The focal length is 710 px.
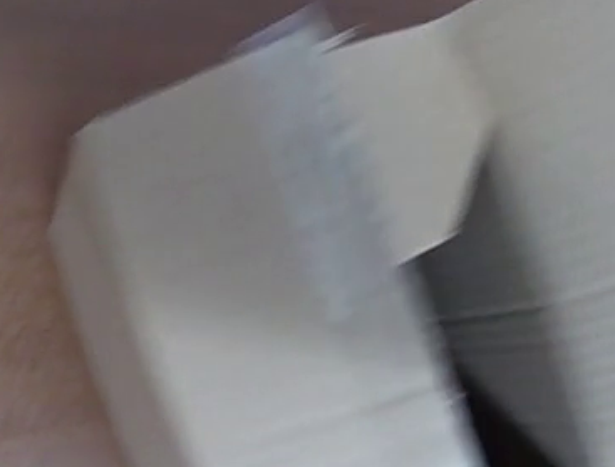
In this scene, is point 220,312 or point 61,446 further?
point 61,446

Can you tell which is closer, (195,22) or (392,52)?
(392,52)

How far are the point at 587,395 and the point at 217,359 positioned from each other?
13.0 cm

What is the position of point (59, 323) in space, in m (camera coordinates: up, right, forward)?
(-0.044, -0.117, 0.319)

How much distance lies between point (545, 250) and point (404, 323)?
0.062 m

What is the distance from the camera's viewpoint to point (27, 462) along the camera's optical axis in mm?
299

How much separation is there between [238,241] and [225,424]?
4.7 centimetres

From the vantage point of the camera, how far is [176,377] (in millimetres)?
174

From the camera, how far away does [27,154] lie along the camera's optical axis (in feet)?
1.067

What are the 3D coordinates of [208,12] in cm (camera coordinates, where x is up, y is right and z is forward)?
(12.3, -5.6, 38.3)

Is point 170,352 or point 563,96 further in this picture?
point 563,96

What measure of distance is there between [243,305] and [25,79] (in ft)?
0.711

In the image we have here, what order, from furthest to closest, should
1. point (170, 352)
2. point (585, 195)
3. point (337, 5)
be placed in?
point (337, 5) → point (585, 195) → point (170, 352)

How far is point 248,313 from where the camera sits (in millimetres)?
181

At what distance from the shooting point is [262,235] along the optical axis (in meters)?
0.185

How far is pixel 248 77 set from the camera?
186 mm

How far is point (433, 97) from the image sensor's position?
22.5 centimetres

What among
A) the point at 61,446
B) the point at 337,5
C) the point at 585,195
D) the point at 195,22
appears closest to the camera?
the point at 585,195

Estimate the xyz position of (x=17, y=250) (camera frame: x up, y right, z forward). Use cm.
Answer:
(-1.0, -13.7, 31.6)

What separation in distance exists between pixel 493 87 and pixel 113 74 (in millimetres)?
208

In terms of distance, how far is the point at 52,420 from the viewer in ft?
1.012

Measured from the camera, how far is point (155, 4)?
1.211ft

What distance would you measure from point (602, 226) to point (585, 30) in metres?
0.064
